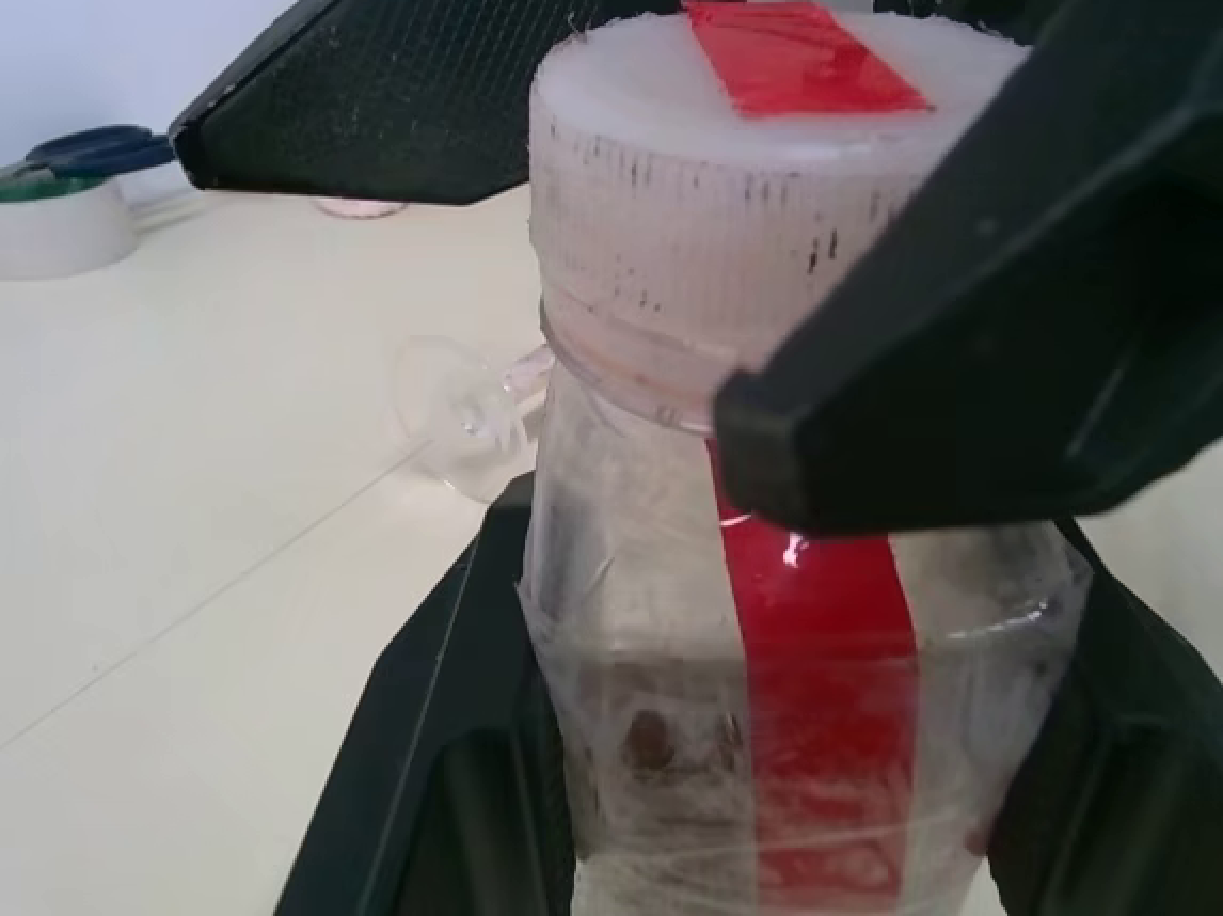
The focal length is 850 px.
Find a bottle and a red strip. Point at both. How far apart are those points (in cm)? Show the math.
Bottle: pixel (799, 718), depth ≈ 5.9 cm
Red strip: pixel (827, 628), depth ≈ 5.6 cm
Offset across the image ≈ 0.7 cm
Depth offset = 5.9 - 5.6 = 0.3 cm
Distance = sqrt(offset across the image^2 + depth offset^2) = sqrt(0.7^2 + 0.3^2) = 0.8 cm
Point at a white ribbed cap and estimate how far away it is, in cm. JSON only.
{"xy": [694, 227], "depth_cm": 5.3}
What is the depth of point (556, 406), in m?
0.07
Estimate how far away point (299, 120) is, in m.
0.07
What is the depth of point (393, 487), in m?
0.33
